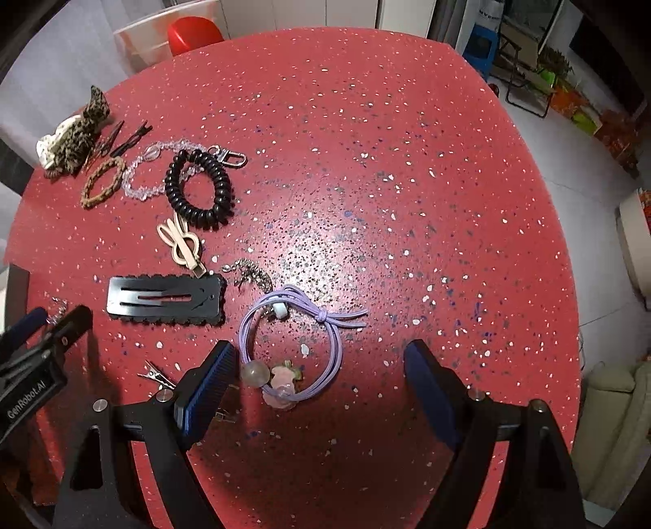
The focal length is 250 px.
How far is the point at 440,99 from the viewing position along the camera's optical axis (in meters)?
0.17

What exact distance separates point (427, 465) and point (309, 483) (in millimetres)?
66

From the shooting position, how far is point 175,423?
6.2 centimetres

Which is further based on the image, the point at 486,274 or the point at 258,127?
the point at 258,127

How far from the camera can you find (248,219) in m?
0.14

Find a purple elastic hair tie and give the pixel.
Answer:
(336, 346)

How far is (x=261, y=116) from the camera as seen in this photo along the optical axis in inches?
6.26

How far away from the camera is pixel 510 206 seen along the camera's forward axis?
138 millimetres

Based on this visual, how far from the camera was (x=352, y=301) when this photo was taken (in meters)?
0.12

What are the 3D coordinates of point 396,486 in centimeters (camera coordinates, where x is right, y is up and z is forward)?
(4.3, -11.6, 9.8)

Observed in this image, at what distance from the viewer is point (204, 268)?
0.408 ft

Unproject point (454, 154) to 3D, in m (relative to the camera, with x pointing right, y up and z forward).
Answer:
(0.100, 0.092, 0.148)

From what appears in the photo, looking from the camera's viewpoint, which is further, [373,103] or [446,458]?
[373,103]

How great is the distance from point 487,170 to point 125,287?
0.855 feet

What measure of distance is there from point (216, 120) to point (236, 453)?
231 millimetres

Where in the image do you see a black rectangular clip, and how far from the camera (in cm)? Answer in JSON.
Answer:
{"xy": [162, 301], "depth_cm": 12.0}

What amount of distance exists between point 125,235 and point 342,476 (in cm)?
20.6

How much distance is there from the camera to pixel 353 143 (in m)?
0.15

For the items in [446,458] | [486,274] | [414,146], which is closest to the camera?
[446,458]
